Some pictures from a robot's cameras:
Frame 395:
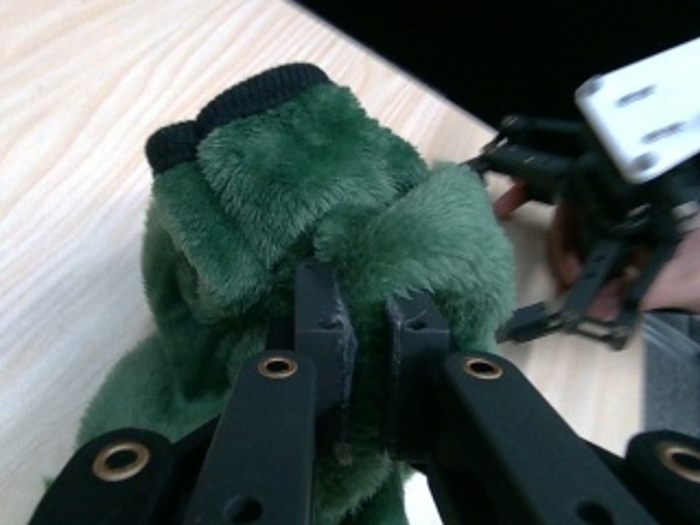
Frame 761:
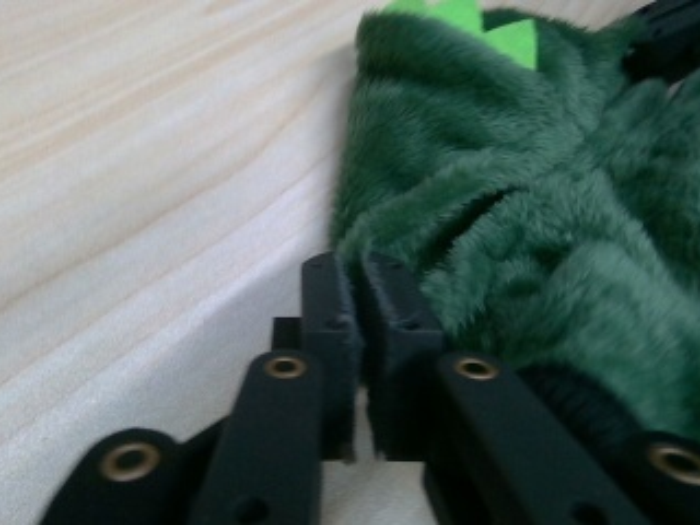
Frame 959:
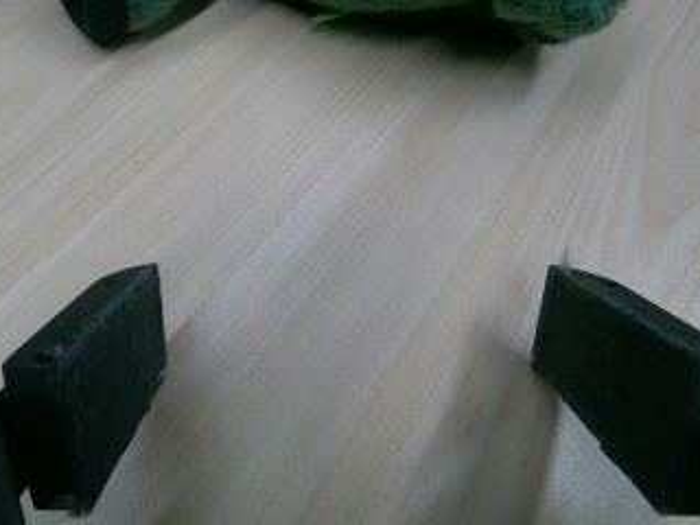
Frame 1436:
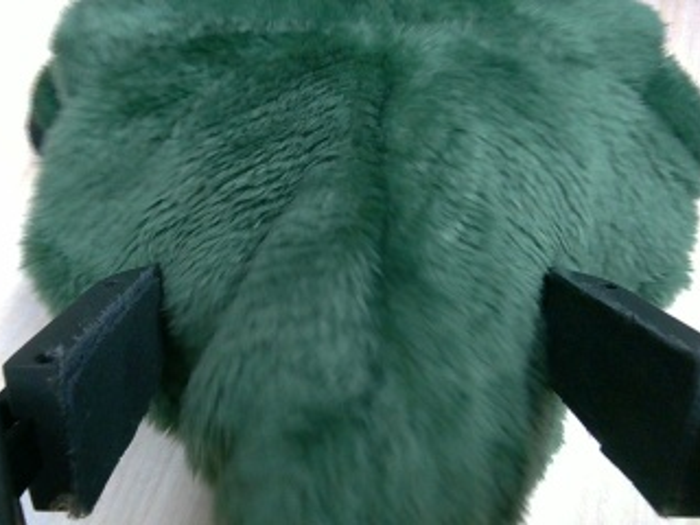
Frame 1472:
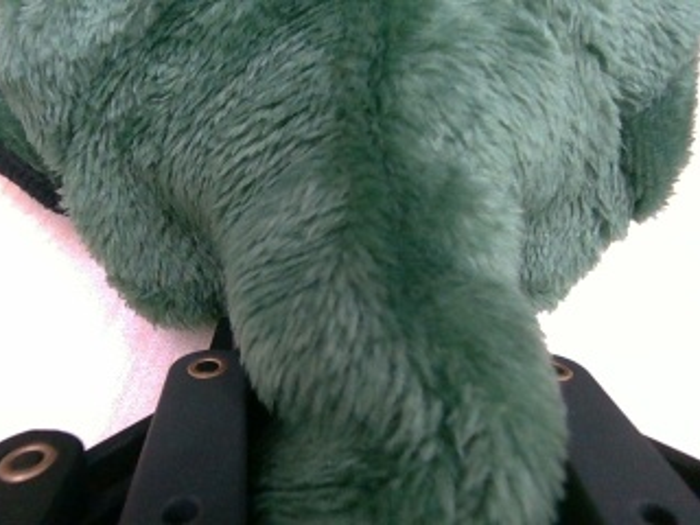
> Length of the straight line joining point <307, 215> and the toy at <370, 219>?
1.0 cm
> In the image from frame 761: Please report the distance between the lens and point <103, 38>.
14.6 cm
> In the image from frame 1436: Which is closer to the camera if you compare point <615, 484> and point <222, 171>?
Point <222, 171>
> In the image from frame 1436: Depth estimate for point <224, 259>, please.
8.9 cm
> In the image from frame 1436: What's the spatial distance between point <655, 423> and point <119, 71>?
11.6 cm
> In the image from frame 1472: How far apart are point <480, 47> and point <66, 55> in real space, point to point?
6.9 cm
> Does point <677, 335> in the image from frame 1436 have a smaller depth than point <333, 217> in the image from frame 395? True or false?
True
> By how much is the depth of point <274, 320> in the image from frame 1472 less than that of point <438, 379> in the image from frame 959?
3.3 cm
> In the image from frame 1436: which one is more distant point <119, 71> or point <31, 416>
Point <119, 71>
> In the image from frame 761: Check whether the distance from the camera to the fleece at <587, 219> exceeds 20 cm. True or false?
False
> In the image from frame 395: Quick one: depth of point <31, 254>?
19.9 cm
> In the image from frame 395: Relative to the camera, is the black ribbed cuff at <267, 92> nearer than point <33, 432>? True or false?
True
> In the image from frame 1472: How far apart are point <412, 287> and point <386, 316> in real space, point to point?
0.6 cm
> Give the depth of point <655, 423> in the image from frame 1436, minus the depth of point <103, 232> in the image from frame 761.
-4.1 cm
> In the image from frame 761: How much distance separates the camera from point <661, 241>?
10.2 cm
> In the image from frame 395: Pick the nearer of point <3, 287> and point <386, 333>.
Point <386, 333>
